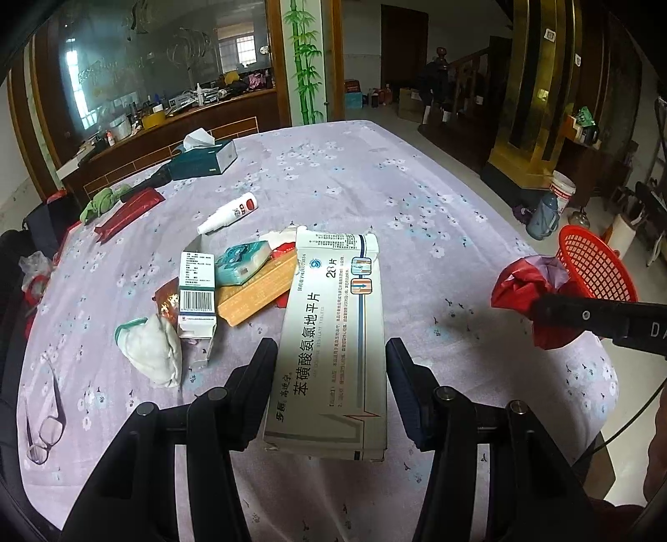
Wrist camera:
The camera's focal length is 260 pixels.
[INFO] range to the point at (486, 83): 207 centimetres
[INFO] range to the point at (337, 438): 9 centimetres
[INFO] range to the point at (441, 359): 21 centimetres
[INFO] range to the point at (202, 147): 46 centimetres
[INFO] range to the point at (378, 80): 361 centimetres
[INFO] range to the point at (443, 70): 198 centimetres
